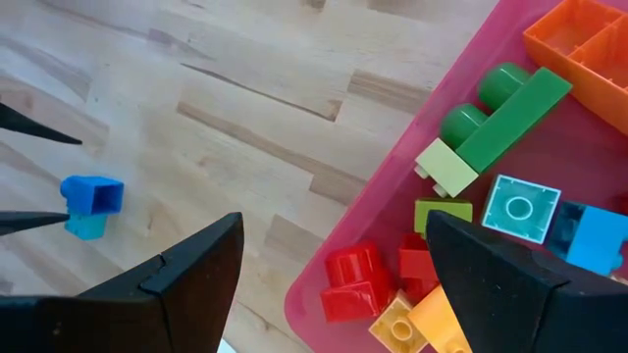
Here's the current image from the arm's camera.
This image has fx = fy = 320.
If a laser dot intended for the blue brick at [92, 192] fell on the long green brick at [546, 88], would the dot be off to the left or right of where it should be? Right.
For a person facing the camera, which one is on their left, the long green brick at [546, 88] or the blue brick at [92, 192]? The long green brick.
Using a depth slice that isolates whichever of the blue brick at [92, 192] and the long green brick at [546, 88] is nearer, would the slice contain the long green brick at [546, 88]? Yes.
